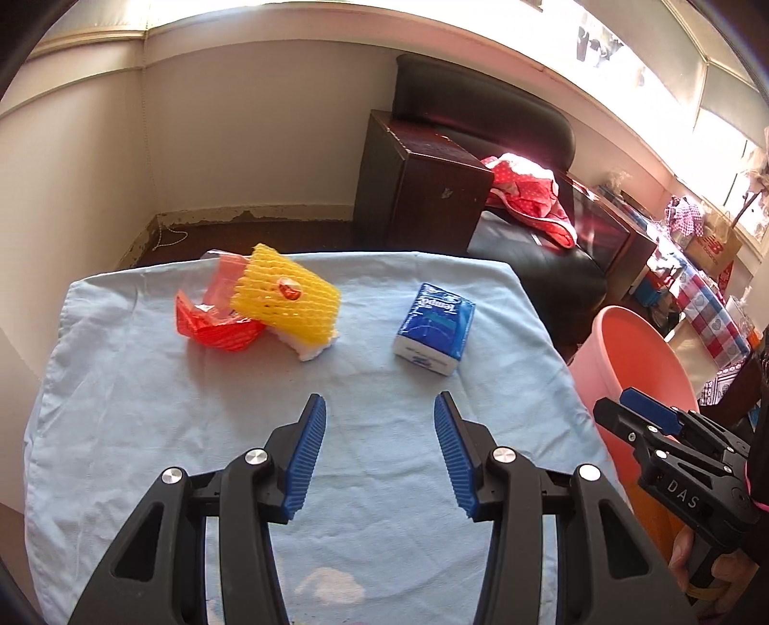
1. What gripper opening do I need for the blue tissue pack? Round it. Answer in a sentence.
I'd say 0.05 meters.
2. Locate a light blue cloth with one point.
(241, 432)
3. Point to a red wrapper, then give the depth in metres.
(216, 327), 0.18 meters
